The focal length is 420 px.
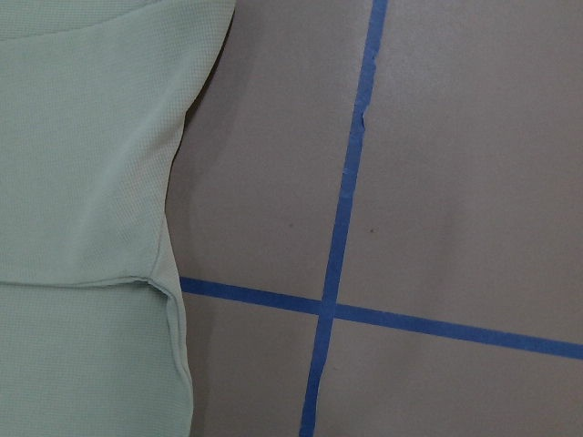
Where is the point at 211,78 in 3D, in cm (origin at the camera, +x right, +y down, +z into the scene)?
(-5.7, -9.7, 29.6)

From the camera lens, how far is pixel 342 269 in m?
0.286

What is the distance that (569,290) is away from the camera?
28.1 cm

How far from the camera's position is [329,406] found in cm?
28.2

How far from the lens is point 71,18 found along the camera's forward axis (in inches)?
11.81

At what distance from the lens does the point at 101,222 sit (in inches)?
11.48

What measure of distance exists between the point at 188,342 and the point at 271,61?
0.203m

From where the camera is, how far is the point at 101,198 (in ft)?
0.959

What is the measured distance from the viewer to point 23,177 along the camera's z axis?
0.294m

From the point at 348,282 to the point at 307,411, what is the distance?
0.090 meters

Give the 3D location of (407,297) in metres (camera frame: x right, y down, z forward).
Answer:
(0.077, 0.054, 0.284)

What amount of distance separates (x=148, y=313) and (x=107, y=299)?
0.100 feet

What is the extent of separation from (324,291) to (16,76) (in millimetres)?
265

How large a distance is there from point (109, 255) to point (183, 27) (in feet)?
0.548

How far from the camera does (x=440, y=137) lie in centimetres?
28.8

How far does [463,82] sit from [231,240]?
0.193 meters

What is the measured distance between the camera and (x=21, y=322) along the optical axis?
11.46 inches

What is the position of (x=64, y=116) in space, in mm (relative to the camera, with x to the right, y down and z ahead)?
(-161, -71, 296)
